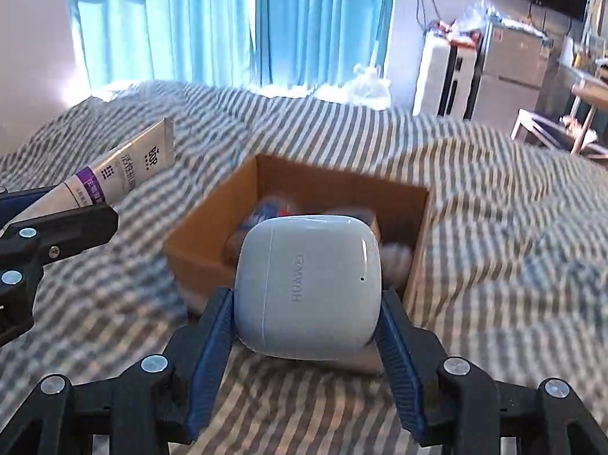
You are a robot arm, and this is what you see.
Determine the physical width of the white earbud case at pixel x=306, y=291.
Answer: 4.7 centimetres
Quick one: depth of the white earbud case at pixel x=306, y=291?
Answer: 10.7 centimetres
